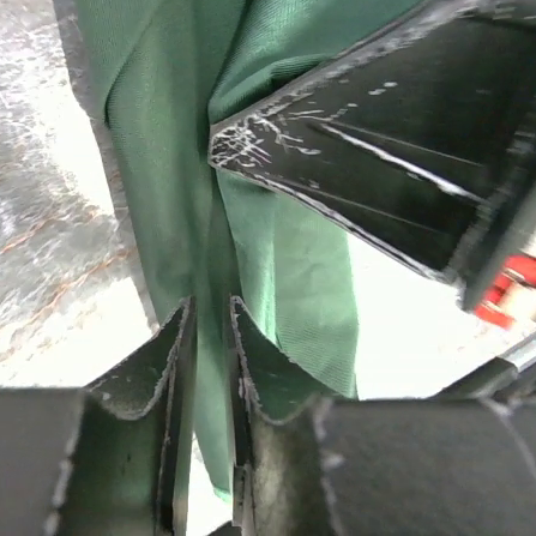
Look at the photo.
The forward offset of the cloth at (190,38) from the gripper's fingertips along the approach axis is 0.057 metres.
